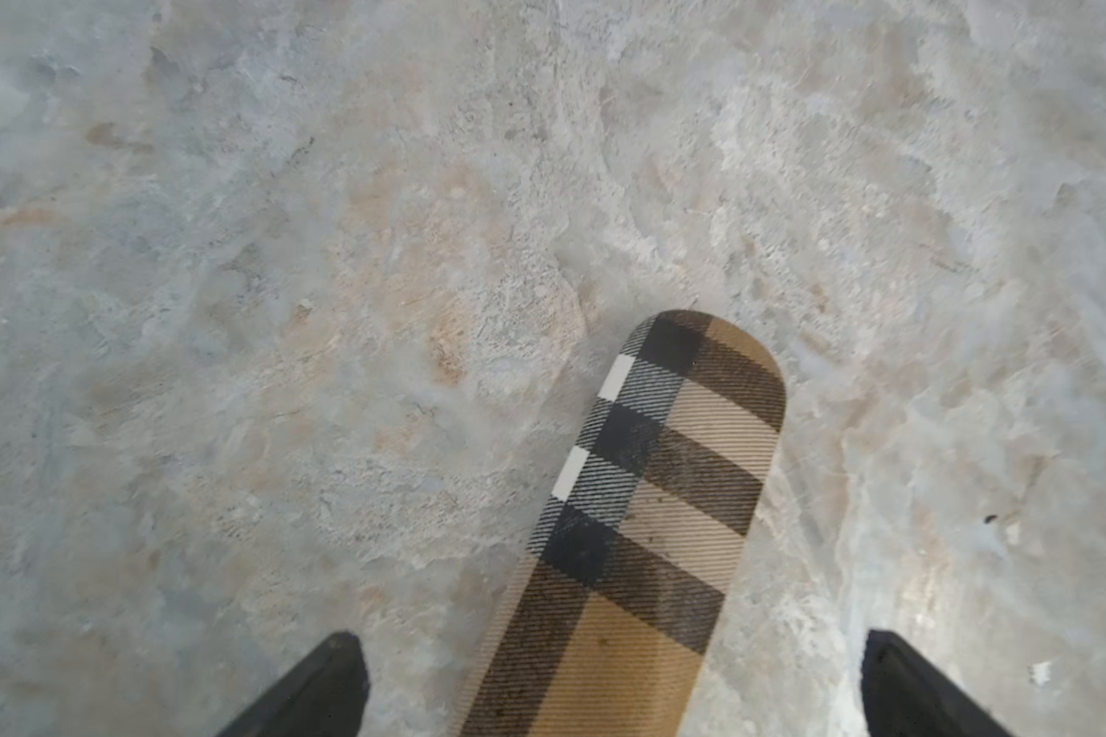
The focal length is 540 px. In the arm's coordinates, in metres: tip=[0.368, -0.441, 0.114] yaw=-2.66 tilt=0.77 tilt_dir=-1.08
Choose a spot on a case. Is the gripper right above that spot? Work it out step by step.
Case: at (650, 524)
Where the gripper would land: (620, 604)
Error right in the image ≈ 0.010 m
Error up in the image ≈ 0.021 m
Image right, in the arm's axes = (cos(yaw), sin(yaw)) = (cos(-2.66), sin(-2.66)) = (-0.886, -0.463)
Image up, in the arm's axes = (-sin(yaw), cos(yaw)) = (0.463, -0.886)
Move = error right × image right + error up × image up = 0.010 × (-0.886, -0.463) + 0.021 × (0.463, -0.886) = (0.001, -0.023) m
Goal = tip + move = (0.368, -0.441) + (0.001, -0.023) = (0.369, -0.464) m
Length of the move = √(0.001² + (-0.023)²) = 0.023 m
Lined up (within 0.02 m)? 0.023 ≥ 0.02, so no
